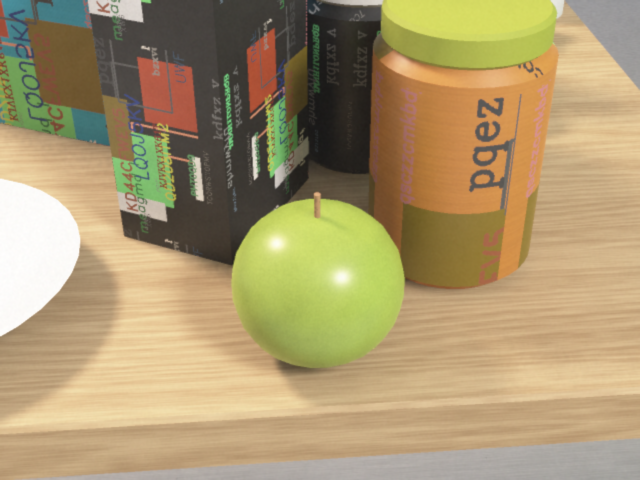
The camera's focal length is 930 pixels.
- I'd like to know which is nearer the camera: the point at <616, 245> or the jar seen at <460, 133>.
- the jar seen at <460, 133>
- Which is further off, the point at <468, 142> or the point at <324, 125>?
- the point at <324, 125>
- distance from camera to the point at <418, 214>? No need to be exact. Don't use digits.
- forty centimetres
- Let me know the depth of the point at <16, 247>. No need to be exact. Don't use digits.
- forty-four centimetres
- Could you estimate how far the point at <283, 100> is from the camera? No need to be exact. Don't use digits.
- forty-five centimetres
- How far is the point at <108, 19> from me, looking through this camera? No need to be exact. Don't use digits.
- thirty-nine centimetres
